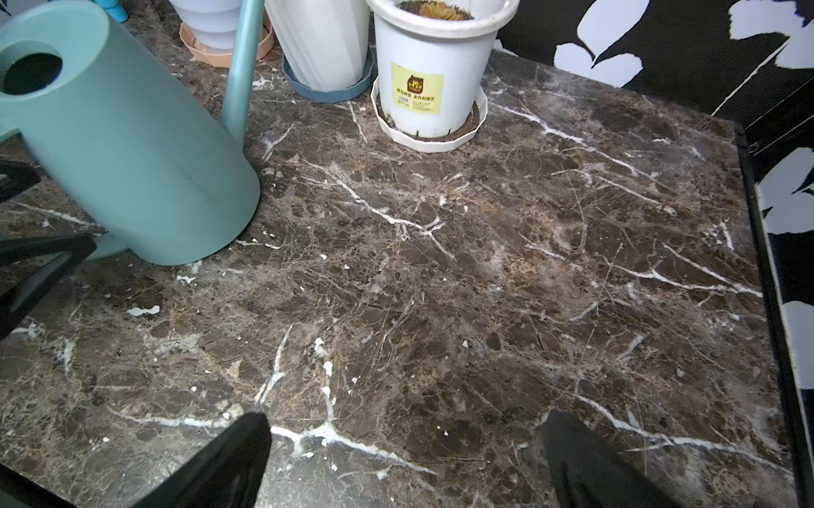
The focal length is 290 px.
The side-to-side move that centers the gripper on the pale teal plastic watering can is 0.208 meters left.
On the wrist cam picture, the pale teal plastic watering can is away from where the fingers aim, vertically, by 0.073 meters up.
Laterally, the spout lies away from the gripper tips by 0.174 meters left.
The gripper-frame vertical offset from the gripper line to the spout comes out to 0.084 meters up.
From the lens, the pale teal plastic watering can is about 0.207 meters away.
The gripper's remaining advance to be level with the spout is 0.265 meters.
